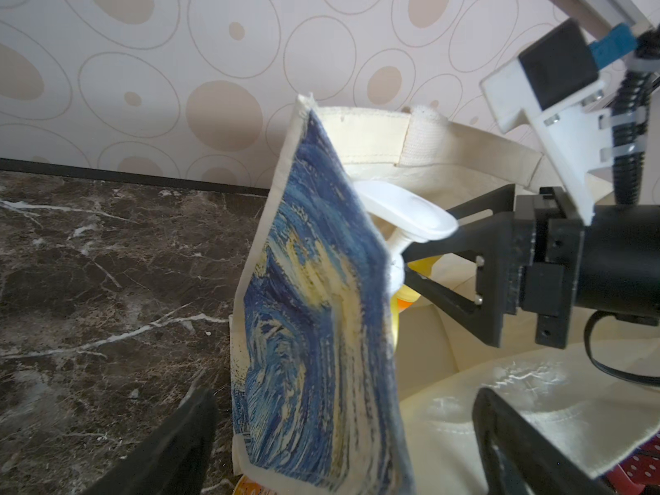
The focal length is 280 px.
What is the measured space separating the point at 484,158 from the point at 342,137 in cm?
14.6

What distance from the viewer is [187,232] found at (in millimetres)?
402

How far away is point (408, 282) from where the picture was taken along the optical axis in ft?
0.593

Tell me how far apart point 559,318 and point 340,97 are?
1.338 feet

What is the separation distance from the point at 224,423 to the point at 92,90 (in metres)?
0.397

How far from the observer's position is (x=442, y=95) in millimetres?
477

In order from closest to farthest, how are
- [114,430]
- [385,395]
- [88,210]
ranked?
1. [385,395]
2. [114,430]
3. [88,210]

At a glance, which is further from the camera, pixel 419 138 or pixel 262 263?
pixel 262 263

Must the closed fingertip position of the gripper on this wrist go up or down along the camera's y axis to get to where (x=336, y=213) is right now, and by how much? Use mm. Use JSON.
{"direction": "up", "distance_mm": 64}

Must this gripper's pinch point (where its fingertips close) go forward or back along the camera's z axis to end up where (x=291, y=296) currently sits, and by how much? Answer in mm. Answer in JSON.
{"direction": "forward", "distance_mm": 71}

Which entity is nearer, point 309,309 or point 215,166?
point 309,309

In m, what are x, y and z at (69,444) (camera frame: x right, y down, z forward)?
(-0.224, 0.159, 0.251)

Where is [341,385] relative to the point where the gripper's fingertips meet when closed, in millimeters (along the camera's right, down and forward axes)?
(0, 1, 15)

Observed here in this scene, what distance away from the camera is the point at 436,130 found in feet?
0.599

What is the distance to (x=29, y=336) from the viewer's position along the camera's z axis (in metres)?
0.281

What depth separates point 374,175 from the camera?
174 millimetres

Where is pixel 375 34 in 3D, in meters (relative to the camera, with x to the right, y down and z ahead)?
(0.064, -0.272, 0.375)

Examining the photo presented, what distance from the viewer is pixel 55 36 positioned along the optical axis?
30.5cm

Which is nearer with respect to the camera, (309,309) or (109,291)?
(309,309)

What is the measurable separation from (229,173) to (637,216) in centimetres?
49.9

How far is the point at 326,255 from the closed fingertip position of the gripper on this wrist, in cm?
5.9

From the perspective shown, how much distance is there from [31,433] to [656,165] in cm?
101.2

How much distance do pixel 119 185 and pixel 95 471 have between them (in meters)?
0.317

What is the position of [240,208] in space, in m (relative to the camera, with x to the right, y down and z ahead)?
(-0.145, -0.059, 0.460)

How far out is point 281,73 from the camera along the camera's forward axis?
1.270 feet

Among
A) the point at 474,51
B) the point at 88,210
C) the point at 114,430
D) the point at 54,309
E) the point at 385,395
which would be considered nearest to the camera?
the point at 385,395

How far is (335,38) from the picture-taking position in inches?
14.47
